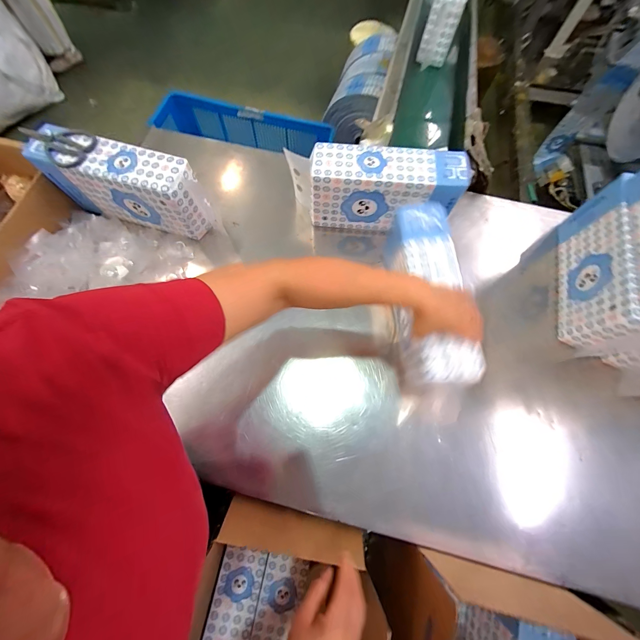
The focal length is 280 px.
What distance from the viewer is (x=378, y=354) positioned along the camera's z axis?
0.617 m

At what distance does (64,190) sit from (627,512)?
133.8 centimetres

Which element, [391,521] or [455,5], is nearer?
[391,521]

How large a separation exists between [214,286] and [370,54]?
1.801m

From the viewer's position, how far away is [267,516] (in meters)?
0.516

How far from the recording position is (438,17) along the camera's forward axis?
2.851 feet

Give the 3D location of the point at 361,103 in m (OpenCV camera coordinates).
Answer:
(0.205, -1.059, 1.389)

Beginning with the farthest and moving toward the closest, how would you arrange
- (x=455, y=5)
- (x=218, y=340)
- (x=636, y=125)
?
(x=636, y=125), (x=455, y=5), (x=218, y=340)

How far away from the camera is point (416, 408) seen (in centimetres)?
57.3

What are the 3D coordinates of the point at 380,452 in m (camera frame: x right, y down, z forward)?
(0.117, 0.254, 0.546)

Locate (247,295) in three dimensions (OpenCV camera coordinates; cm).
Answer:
(-8.6, -2.9, 33.7)

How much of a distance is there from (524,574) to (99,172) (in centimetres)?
104.8

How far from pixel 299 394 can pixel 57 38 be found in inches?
108.58

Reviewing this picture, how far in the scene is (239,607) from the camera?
0.576 metres

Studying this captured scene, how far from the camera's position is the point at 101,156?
0.559 metres

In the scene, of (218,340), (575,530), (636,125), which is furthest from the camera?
(636,125)

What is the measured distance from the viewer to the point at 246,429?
550 millimetres

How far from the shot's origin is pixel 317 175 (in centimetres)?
55.6

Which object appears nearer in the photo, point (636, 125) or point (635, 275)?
point (635, 275)

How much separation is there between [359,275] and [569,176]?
188.4 cm

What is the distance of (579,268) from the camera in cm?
60.8

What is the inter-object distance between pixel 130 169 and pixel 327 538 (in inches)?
30.41

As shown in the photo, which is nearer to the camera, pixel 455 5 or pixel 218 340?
pixel 218 340
